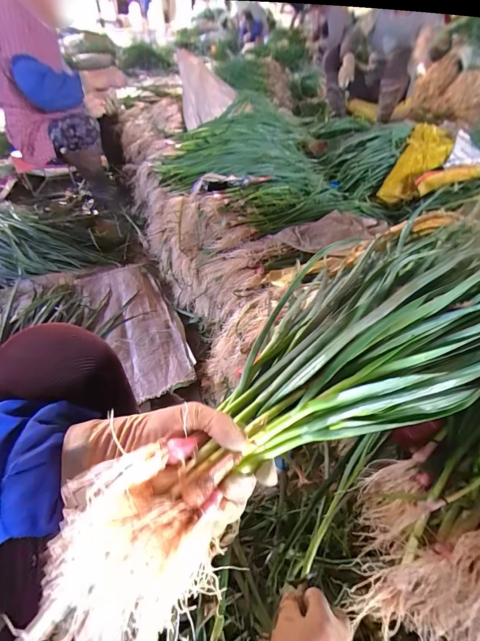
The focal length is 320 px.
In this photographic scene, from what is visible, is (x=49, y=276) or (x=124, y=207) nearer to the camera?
(x=49, y=276)

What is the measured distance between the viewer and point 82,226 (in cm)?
127.6

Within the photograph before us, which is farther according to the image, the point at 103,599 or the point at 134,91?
the point at 134,91

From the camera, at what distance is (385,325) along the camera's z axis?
0.317m

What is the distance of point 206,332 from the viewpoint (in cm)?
92.4

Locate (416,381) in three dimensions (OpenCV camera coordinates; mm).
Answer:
(159, 55, 288)

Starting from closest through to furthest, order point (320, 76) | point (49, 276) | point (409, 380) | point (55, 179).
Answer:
point (409, 380), point (49, 276), point (55, 179), point (320, 76)

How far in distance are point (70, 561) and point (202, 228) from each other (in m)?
0.799

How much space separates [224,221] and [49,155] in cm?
94.1

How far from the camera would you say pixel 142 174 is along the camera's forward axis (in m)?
1.154

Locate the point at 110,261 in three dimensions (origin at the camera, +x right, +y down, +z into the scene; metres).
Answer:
(-0.453, -0.205, 1.118)

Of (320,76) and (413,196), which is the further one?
(320,76)

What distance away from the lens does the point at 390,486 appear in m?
0.363

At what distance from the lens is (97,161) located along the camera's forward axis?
4.289 ft

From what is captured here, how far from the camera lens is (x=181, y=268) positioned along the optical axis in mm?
956

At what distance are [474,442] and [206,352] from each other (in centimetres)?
62.8

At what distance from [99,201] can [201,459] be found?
5.195 feet

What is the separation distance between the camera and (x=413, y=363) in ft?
1.006

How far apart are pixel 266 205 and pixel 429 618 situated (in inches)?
34.20

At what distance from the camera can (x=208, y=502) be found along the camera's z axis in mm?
220

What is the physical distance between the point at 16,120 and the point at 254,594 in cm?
164.4

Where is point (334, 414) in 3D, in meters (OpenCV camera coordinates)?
(0.080, 0.080, 0.272)

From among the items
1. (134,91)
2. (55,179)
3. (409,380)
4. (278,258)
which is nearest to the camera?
(409,380)
